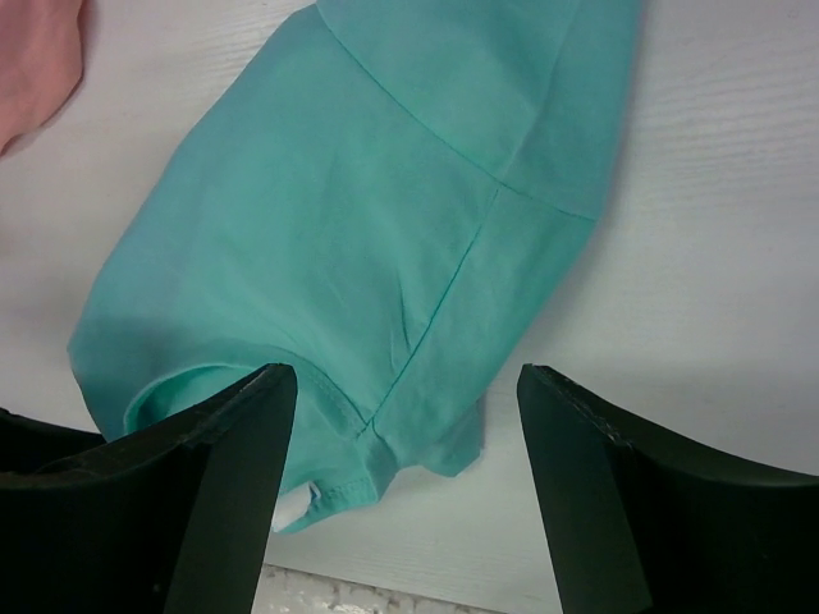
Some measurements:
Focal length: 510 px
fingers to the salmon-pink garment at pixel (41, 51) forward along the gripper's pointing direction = 22 centimetres
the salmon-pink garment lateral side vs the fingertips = Left
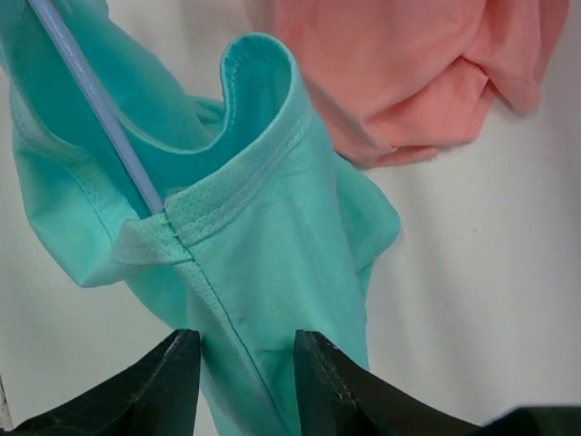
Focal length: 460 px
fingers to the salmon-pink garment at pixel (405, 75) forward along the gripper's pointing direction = 35 centimetres
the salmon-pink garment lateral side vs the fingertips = Right
